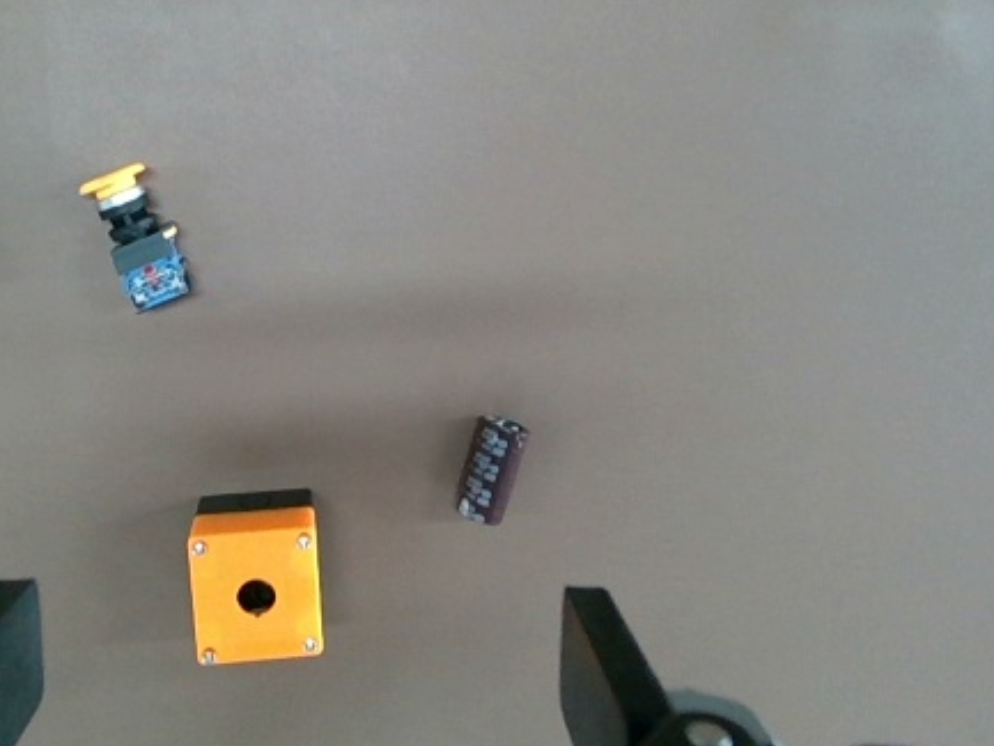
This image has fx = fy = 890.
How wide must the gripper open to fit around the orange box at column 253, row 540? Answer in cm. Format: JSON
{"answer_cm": 7.1}
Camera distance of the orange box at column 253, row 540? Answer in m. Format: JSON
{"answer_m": 0.498}
